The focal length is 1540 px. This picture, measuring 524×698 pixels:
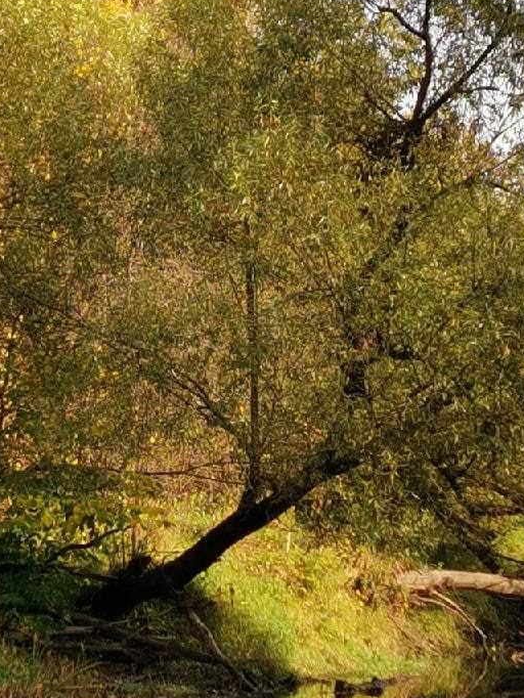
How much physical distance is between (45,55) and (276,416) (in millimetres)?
5705

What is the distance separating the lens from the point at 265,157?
16546 millimetres

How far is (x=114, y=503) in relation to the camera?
19146 millimetres

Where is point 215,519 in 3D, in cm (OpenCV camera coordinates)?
(-71, 261, 2344)

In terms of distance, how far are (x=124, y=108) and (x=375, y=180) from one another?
3517mm

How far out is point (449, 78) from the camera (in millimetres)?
18749

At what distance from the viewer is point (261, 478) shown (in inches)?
684

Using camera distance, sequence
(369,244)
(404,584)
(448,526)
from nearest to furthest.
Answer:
1. (369,244)
2. (448,526)
3. (404,584)

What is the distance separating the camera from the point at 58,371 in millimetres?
18118

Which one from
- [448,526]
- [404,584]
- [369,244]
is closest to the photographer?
[369,244]

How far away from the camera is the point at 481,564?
26.8 meters

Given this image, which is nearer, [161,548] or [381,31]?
[381,31]

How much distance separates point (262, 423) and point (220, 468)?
82.0 inches

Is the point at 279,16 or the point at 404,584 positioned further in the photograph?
the point at 404,584

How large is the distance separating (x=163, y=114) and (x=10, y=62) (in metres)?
2.13

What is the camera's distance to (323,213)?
54.4 feet

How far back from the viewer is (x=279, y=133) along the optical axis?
16892 millimetres

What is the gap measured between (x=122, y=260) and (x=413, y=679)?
363 inches

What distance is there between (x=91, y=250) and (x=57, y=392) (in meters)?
1.76

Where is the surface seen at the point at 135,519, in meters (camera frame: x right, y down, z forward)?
(-1.62, 2.19, 19.62)

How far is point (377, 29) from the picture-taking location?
18.5 m

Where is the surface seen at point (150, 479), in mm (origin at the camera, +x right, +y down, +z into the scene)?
(-1378, 1619, 18976)
